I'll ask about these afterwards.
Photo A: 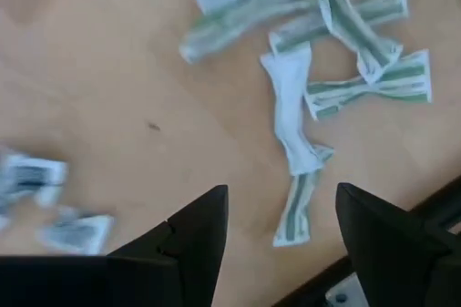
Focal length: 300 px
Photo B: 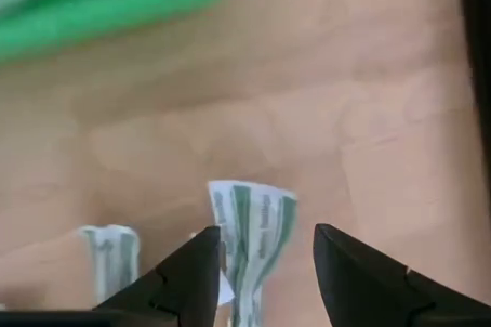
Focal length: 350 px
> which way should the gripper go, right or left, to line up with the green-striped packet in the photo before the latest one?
Right
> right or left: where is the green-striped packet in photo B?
Left
